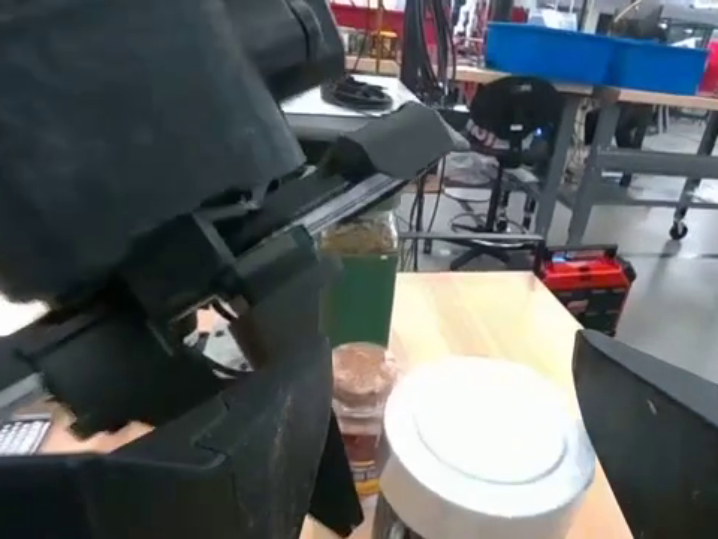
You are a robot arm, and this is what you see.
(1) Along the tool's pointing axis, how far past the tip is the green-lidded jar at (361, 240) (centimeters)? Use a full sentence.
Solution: For the fingertips to be even with the green-lidded jar at (361, 240), the arm must advance 14.4 centimeters.
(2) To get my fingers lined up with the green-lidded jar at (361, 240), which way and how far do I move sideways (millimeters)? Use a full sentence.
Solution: The left/right gap between the gripper fingers and the green-lidded jar at (361, 240) measures 37 millimeters left.
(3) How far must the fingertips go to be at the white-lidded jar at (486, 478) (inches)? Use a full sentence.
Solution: The white-lidded jar at (486, 478) lies roughly 1.1 inches from the fingertips.
